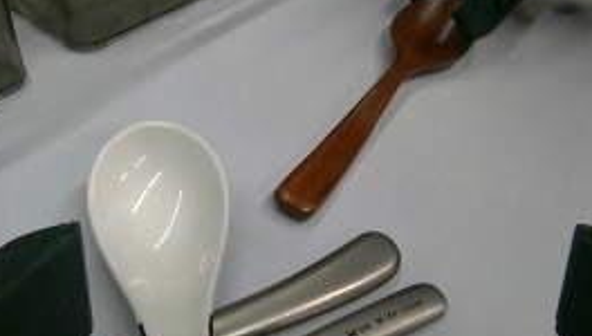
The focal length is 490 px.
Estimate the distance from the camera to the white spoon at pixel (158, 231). approximately 14.3 centimetres
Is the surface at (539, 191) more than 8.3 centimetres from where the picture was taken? yes
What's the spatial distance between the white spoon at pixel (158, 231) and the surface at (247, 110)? approximately 8.1 centimetres
